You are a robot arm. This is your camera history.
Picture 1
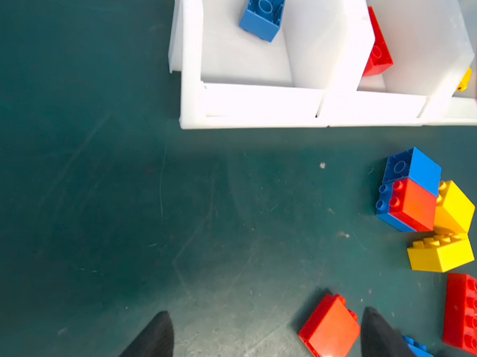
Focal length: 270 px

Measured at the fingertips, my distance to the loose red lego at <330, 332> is 5.4 in.
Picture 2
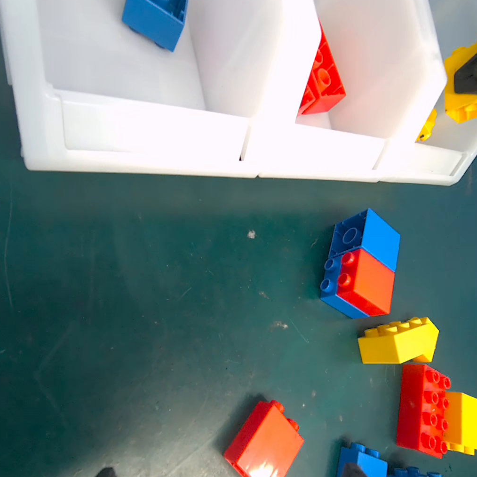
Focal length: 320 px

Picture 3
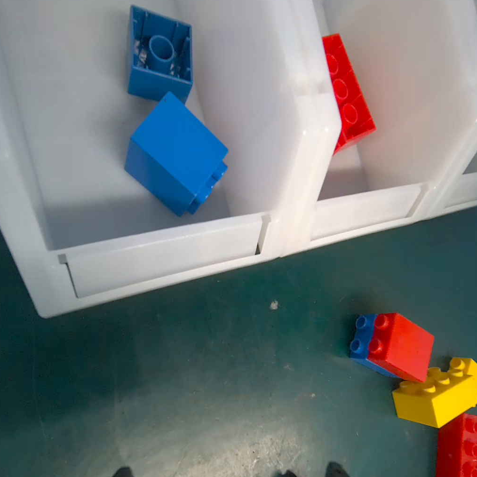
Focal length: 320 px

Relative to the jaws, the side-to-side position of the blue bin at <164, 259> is 1.1 in to the left.
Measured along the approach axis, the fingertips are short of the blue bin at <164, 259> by 2.7 in.
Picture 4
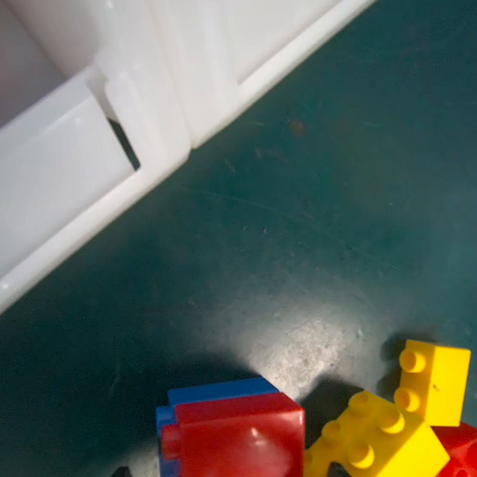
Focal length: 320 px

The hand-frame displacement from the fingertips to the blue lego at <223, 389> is 0.0 in to the left, 0.2 in up and 0.9 in forward.
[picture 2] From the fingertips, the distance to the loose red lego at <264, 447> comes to 3.8 in.
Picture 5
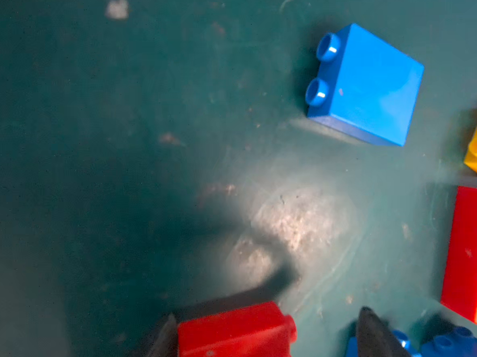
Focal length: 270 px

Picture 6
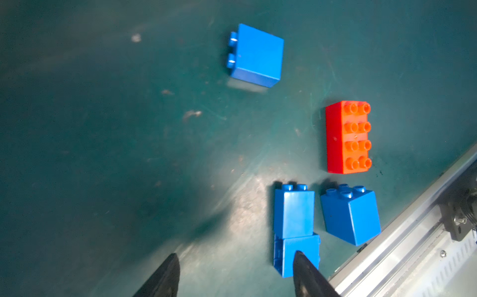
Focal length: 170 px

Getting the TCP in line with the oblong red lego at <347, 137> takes 4.2 in to the right and 1.3 in up.
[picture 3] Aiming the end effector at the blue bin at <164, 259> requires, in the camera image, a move up.
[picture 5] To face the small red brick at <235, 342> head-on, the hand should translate 0.4 in to the left and 0.2 in down.
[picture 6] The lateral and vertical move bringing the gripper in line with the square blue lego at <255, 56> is 0.7 in to the right and 3.7 in up.
